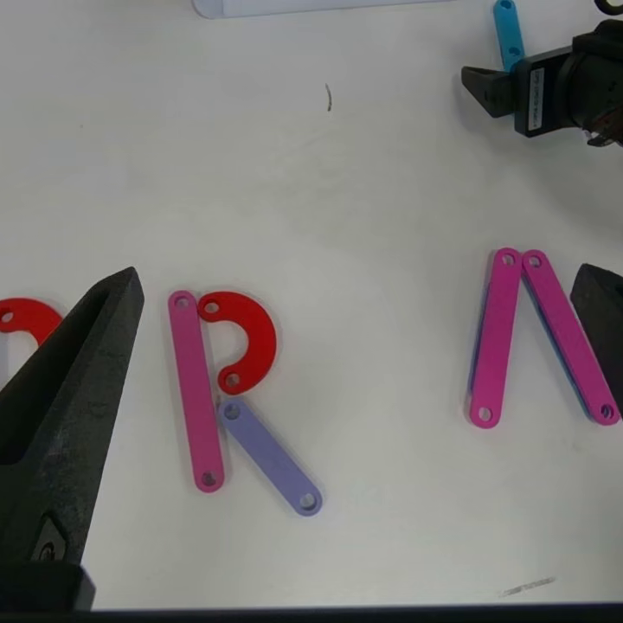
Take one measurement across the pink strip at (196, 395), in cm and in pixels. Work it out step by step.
True span ≈ 13.1 cm
Endpoints: (181, 290), (211, 492)
Span in pixels = sqrt((211 - 181)^2 + (492 - 290)^2) = 204 px
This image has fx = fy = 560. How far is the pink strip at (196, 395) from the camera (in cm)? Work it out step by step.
Depth = focal length * true span / span in pixels = 560 * 13.1 / 204 = 36.0 cm
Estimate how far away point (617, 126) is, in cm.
34.8
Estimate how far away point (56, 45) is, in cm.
44.6
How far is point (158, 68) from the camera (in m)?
0.45
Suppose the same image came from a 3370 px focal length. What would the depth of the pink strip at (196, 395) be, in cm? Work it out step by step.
Depth = focal length * true span / span in pixels = 3370 * 13.1 / 204 = 216.4 cm
